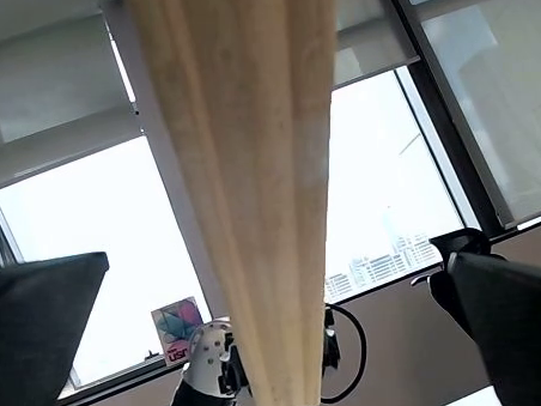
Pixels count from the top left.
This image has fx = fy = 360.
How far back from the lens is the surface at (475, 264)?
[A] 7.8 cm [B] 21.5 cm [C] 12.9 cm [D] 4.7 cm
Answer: [A] 7.8 cm
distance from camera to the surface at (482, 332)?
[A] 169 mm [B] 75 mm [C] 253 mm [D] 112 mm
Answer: [B] 75 mm
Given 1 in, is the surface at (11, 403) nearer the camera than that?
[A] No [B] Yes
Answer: [A] No
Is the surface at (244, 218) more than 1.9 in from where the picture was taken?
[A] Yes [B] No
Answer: [A] Yes
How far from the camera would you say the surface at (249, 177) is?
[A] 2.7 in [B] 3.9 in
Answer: [B] 3.9 in
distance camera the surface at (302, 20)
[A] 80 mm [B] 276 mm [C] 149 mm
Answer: [A] 80 mm
